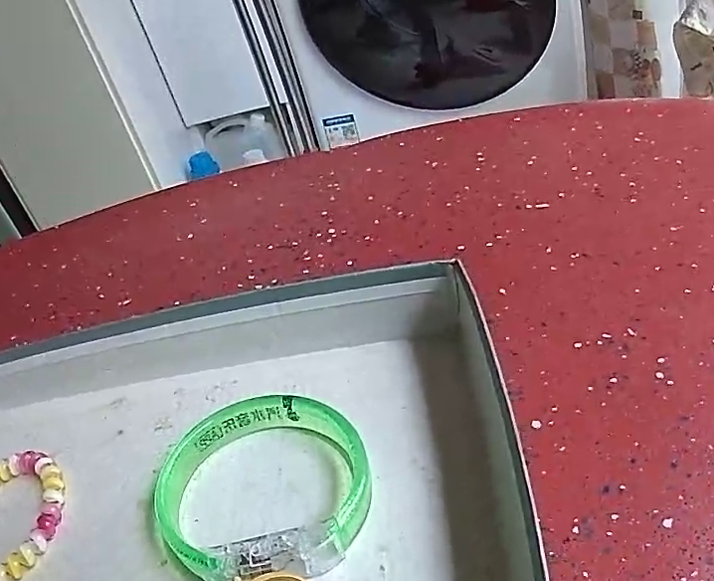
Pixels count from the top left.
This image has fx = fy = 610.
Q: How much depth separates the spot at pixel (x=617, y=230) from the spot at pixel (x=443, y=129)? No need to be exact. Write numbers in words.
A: Twelve centimetres
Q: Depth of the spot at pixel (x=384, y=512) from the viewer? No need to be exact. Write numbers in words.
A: Nineteen centimetres
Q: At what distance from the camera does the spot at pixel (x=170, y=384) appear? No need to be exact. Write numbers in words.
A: Twenty-six centimetres
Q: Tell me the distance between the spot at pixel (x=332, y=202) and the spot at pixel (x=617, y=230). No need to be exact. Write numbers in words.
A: Sixteen centimetres
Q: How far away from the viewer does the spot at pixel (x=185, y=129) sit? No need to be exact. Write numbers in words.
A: One hundred thirty centimetres
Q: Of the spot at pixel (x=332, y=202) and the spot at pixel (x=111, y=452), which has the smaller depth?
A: The spot at pixel (x=111, y=452)
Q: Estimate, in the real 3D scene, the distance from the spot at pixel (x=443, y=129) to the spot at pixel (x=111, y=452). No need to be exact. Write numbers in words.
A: Thirty centimetres
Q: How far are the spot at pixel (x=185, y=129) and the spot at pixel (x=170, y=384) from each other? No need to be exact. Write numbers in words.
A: One hundred fifteen centimetres
